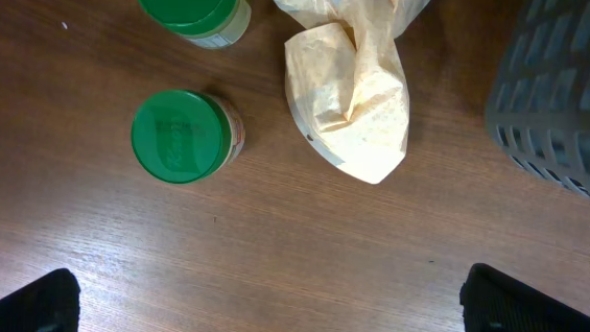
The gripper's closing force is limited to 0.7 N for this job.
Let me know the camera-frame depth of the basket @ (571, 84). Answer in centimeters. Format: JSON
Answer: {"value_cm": 17.6}
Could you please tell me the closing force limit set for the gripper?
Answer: The gripper's closing force is limited to 0.7 N.
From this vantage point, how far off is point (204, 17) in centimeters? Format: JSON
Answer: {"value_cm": 21.7}
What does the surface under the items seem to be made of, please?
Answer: Wood or a wood-look material
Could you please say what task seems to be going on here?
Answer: Possibly picking up tabletop items
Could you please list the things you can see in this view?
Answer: I can see two jars with green lids, a crumpled translucent bag, part of a grey slotted container, and black gripper tips on a brown wood-look surface.
